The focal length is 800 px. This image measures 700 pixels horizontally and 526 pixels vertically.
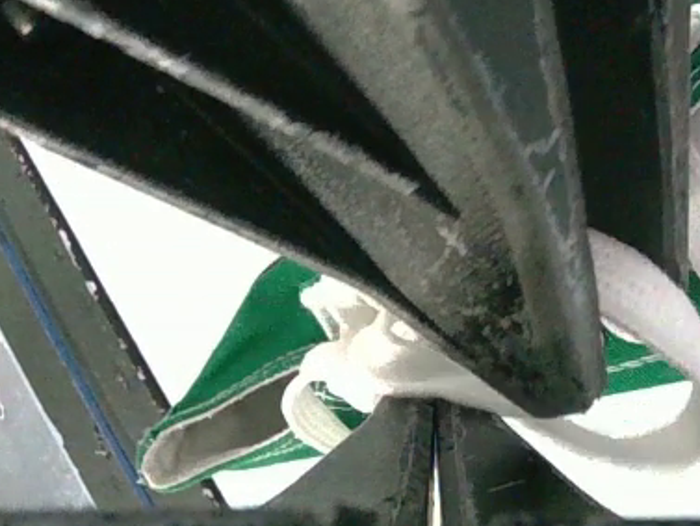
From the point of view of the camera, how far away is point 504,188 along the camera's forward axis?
6.7 centimetres

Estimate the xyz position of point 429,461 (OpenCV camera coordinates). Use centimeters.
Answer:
(1.0, 2.4, 9.4)

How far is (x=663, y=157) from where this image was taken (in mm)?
81

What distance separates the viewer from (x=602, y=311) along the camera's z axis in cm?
8.9

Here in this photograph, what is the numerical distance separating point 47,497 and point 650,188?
51.5 centimetres

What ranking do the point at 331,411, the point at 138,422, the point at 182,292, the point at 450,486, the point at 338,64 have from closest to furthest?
the point at 338,64, the point at 450,486, the point at 331,411, the point at 182,292, the point at 138,422

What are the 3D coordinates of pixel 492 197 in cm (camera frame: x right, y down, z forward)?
(1.3, -0.6, 6.9)

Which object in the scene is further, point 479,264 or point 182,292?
point 182,292

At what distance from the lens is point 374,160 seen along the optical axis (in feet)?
0.238

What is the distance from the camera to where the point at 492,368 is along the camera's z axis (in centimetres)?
9.3

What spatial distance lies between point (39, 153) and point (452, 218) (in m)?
0.359

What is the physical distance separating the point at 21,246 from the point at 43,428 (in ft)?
0.388

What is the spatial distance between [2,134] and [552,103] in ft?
1.322

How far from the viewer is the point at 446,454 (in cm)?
9.6

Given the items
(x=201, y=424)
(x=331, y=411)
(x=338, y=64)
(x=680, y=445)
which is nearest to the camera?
(x=338, y=64)

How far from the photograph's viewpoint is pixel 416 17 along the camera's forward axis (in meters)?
0.053

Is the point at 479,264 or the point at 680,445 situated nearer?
the point at 479,264

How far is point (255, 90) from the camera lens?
0.065 metres

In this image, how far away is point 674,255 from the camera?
9.1 centimetres

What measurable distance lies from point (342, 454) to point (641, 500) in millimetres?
145

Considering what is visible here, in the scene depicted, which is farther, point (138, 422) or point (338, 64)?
point (138, 422)

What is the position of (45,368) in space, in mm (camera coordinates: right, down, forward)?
(-166, 59, 460)
